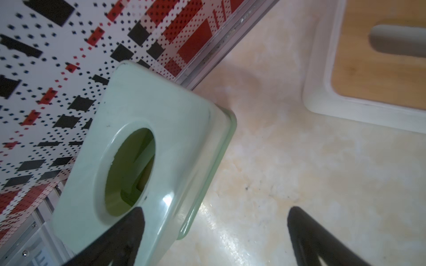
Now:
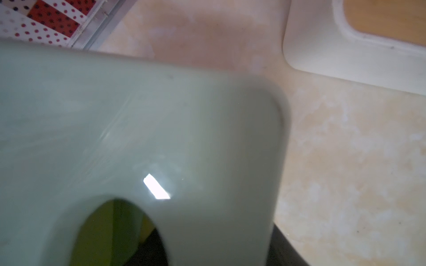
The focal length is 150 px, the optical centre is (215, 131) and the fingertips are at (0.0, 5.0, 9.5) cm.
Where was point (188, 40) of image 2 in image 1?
[238, 93]
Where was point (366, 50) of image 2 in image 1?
[351, 105]
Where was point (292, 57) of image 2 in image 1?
[307, 105]
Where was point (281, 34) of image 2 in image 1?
[301, 90]
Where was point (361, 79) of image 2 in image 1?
[365, 120]
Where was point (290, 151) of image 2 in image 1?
[311, 172]
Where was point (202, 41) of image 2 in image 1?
[247, 94]
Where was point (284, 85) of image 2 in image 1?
[305, 122]
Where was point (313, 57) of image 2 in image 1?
[320, 106]
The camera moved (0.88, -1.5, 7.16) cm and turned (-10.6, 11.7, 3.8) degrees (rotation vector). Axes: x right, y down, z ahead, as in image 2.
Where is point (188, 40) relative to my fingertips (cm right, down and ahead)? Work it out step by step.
In image 1: (238, 93)
Lens distortion: small, but non-square pixels can throw off triangulation
Estimated depth: about 13.6 cm
Right of the camera: about -2.4 cm
Down from the camera: about -7.7 cm
From the fingertips = (right, down, depth) - fingertips = (-2.4, -7.7, 13.6) - (0.0, 5.0, 9.5) = (-2.4, -12.7, 4.1) cm
Between the fingers? no
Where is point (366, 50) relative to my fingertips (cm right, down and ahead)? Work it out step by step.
In image 1: (351, 105)
Lens distortion: small
With the camera's turn undone = (351, 105) rotated by (10.6, -11.7, -3.8) degrees = (306, 74)
Shift in x = 306 - 366 = -60 px
Pixels from centre = 306 - 215 = 91 px
Depth = (focal length * move right - pixels from centre * move ahead) / shift = (150 * 0.88 - 91 * 7.16) / (-60) = (132 - 651.56) / (-60) = -519.56 / (-60) = 8.7 cm
Right of the camera: about 8.8 cm
Down from the camera: about -4.4 cm
From the fingertips = (right, down, depth) - fingertips = (8.8, -4.4, 8.7) - (0.0, 5.0, 9.5) = (8.8, -9.4, -0.8) cm
Between the fingers? no
